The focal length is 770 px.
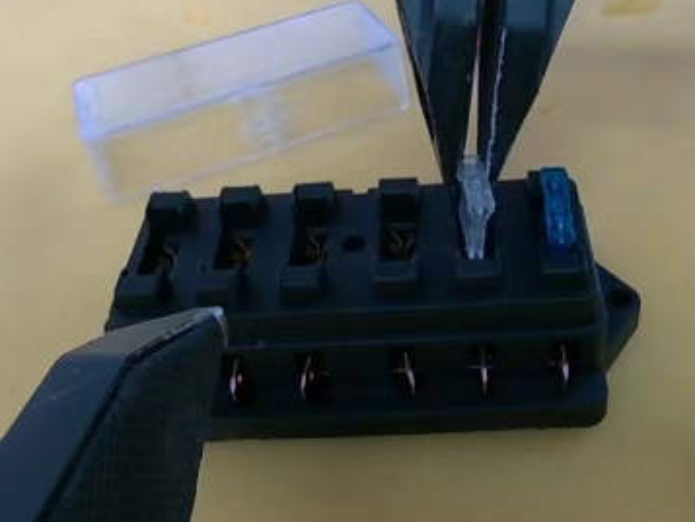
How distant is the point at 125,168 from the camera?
0.226m

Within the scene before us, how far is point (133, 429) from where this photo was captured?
0.075 meters

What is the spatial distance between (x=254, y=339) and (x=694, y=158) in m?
0.121

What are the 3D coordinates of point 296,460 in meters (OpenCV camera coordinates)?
(-0.009, 0.038, 0.148)

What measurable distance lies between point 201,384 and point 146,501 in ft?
0.070

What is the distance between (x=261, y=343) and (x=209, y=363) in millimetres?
41

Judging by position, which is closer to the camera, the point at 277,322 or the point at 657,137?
the point at 277,322

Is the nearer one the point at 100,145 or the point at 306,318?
the point at 306,318

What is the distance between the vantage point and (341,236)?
151mm

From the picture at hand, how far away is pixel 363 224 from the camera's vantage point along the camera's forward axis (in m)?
0.151

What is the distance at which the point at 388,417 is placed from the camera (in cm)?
14.1

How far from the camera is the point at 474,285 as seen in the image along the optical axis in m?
0.132

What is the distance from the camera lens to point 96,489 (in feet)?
0.222

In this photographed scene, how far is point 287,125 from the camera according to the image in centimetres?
23.0

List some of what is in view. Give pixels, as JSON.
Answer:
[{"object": "clear cover", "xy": [244, 98]}]

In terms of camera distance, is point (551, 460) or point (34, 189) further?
point (34, 189)

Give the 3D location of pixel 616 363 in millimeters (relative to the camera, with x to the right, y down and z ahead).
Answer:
(54, 20, 149)

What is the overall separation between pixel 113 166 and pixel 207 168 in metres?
0.028
